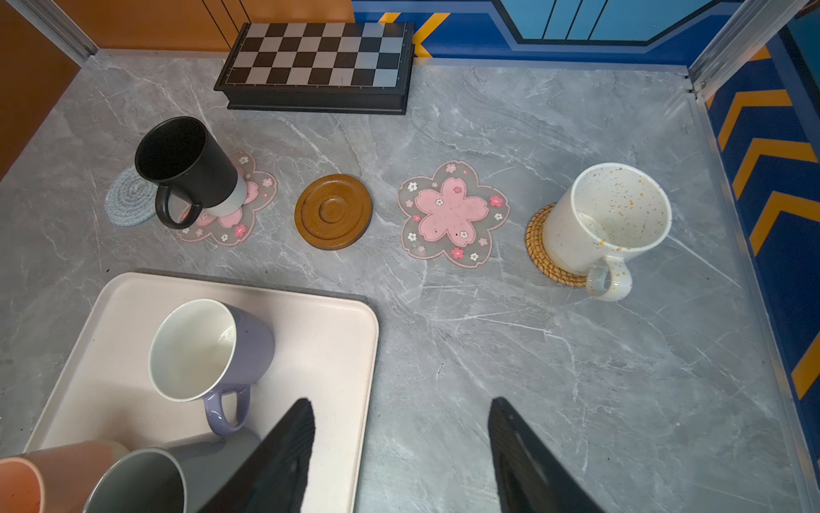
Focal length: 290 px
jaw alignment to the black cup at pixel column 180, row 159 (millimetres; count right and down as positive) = -288, -14
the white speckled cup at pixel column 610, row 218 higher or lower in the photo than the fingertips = higher
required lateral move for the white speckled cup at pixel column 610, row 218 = right
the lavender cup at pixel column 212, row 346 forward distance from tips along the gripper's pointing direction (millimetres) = 194
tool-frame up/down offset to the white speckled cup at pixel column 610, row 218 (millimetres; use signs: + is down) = 36
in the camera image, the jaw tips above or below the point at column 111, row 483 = above
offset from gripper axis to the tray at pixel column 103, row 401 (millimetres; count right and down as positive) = -352, 221
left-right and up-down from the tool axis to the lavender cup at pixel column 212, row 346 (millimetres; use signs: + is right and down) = -217, 161
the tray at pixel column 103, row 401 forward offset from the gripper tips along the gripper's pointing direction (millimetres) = 172
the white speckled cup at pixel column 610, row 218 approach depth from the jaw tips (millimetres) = 256
